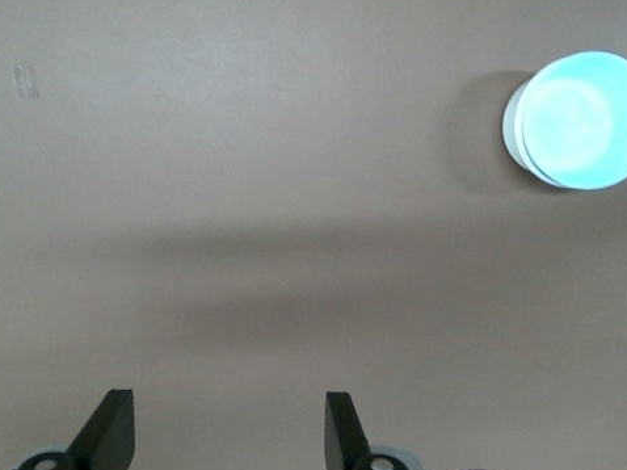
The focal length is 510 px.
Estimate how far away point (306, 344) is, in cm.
51.9
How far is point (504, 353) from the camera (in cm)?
53.6
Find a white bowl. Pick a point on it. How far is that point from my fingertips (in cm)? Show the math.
Where the fingertips would meet: pixel (229, 414), depth ~ 16.4 cm
White bowl: pixel (581, 121), depth ~ 48.4 cm
Ahead = object depth - fingertip depth = 48.4 - 16.4 = 32.0 cm
Right of the fingertips ~ 31.8 cm
Down from the fingertips ~ -15.9 cm
Total distance = sqrt(ahead**2 + right**2 + down**2) = sqrt(32.0**2 + 31.8**2 + (-15.9)**2) = 47.8 cm
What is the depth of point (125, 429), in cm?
14.9
